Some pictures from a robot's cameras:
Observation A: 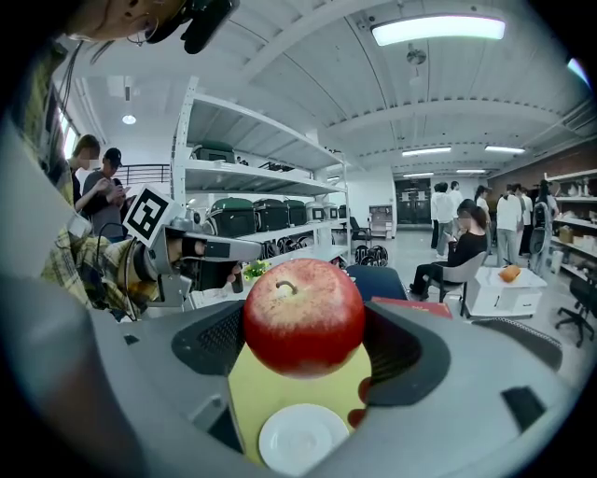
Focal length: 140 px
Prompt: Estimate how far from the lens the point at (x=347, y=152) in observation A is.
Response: around 3.47m

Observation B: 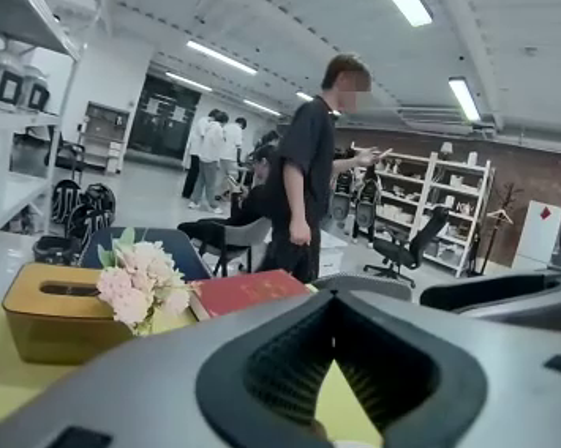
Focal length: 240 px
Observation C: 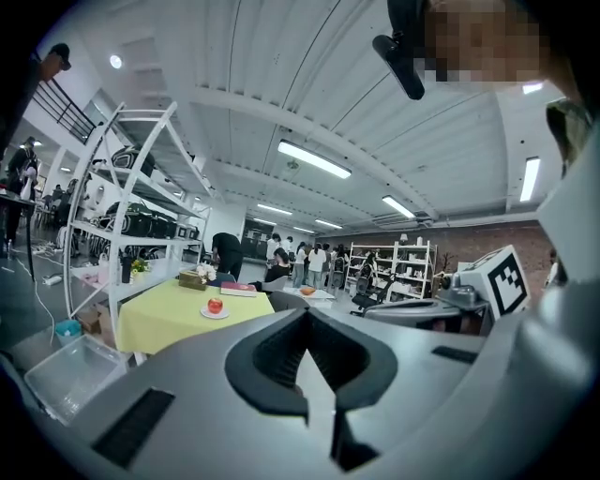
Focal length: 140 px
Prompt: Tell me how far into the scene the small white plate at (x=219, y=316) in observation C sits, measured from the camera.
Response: around 0.62m

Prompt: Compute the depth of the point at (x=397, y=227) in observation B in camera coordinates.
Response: around 4.23m

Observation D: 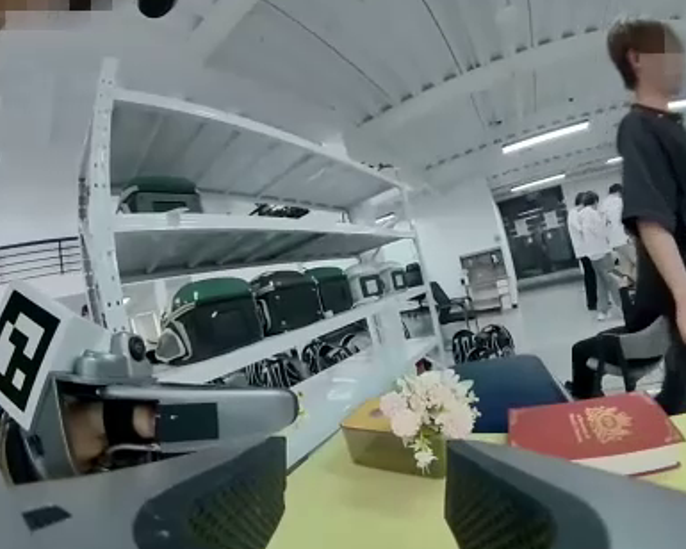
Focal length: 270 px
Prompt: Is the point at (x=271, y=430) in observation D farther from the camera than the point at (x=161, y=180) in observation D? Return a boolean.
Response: false

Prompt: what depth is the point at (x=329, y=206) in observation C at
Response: around 4.52m

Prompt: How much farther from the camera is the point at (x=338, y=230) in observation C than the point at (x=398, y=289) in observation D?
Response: 3.91m

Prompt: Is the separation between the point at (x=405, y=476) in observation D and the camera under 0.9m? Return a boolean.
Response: true

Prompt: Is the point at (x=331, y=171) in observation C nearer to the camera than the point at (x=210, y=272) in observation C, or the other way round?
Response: the point at (x=210, y=272) in observation C

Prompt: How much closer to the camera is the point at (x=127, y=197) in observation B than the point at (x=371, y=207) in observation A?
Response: 1.55m

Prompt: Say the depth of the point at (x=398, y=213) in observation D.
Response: around 5.78m

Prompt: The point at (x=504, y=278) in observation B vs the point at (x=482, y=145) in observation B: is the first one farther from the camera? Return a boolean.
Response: false

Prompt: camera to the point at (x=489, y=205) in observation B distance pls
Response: around 3.12m

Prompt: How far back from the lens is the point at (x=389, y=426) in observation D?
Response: around 0.43m

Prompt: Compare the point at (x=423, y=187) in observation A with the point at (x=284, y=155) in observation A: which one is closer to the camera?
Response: the point at (x=284, y=155) in observation A

